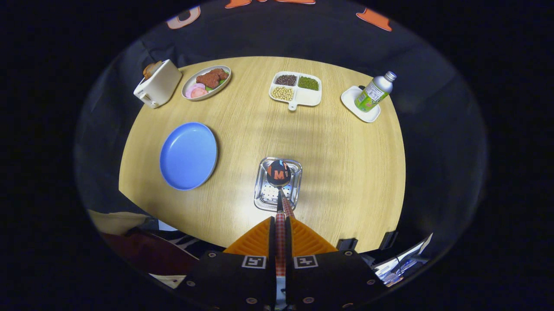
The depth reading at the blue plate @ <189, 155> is 33.5 cm.
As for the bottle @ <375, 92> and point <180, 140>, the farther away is point <180, 140>.
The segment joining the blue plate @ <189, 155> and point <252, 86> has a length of 31.2 cm.
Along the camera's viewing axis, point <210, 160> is 32.7 cm out.
